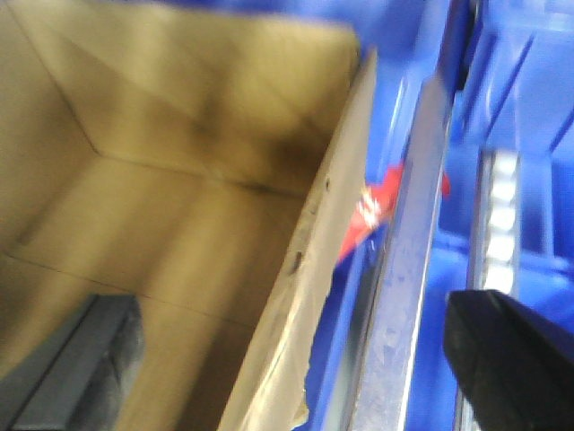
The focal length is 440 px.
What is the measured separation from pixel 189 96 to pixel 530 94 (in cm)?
32.8

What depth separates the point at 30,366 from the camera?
0.082 meters

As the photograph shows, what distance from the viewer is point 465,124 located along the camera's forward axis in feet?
1.651

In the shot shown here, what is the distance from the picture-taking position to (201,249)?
419 millimetres

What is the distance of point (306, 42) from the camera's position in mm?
311

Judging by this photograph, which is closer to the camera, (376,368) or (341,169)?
(341,169)

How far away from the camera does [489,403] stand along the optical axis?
0.281ft

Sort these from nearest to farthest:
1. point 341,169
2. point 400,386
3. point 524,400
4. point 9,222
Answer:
1. point 524,400
2. point 341,169
3. point 400,386
4. point 9,222

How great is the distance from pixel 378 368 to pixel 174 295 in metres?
0.182

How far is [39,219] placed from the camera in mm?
443

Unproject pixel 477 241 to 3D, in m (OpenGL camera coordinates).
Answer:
(0.190, -0.041, -0.446)

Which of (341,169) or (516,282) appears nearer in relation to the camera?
(341,169)

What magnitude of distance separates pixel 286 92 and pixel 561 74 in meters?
0.260

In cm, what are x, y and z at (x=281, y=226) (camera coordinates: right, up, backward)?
(-0.6, -2.6, -43.2)

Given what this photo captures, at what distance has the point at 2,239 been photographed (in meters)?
0.411

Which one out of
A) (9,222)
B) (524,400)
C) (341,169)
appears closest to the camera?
(524,400)

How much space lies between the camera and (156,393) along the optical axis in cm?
33.7

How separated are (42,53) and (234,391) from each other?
1.183ft

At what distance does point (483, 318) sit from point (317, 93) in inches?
10.88

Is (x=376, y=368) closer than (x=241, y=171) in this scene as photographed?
Yes

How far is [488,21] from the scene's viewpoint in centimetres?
40.0

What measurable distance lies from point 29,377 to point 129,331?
23mm

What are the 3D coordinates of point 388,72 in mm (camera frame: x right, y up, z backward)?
(67, 84, -291)
